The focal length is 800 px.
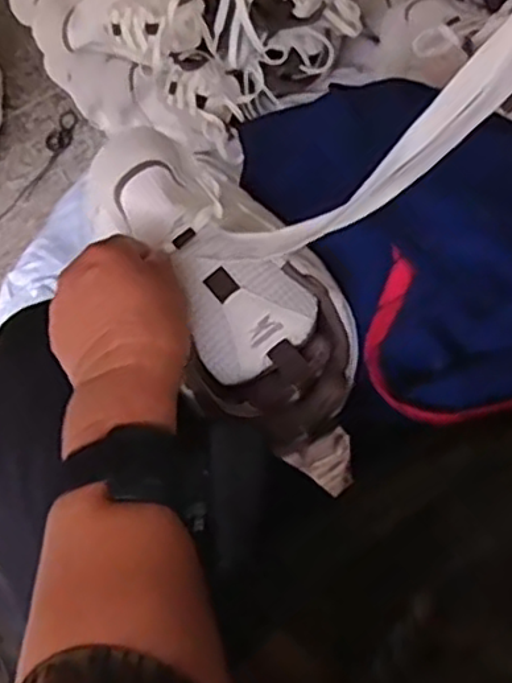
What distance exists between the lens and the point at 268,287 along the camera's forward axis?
0.476 m

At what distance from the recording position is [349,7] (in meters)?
0.879

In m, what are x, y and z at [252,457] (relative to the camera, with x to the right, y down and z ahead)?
(-0.002, 0.056, 0.390)

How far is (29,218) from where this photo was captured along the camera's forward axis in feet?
3.285

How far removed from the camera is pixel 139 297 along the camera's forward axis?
409 millimetres

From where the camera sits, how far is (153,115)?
0.934m

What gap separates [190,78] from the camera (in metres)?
0.940

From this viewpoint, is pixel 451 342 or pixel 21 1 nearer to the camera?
pixel 451 342

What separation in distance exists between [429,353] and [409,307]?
3.3 cm

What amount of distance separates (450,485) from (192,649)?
0.135 metres

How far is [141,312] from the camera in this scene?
40.5cm

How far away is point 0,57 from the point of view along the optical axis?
1.091 meters

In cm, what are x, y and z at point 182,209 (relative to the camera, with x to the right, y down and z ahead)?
(-4.6, -8.3, 49.5)

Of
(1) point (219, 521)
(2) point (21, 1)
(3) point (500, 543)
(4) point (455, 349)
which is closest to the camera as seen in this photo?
(3) point (500, 543)

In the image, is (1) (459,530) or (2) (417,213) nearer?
(1) (459,530)

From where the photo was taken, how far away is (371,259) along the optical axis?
0.479 meters

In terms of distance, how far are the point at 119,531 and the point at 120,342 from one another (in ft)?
0.334

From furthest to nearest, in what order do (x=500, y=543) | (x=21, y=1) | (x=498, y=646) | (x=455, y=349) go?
1. (x=21, y=1)
2. (x=455, y=349)
3. (x=500, y=543)
4. (x=498, y=646)

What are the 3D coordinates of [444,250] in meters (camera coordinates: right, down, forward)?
(0.107, -0.052, 0.459)

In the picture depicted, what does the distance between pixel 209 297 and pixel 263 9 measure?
53.5 centimetres

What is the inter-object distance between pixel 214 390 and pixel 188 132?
0.545m

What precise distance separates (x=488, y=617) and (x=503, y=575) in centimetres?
2.1

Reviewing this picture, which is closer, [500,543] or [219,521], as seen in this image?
[500,543]
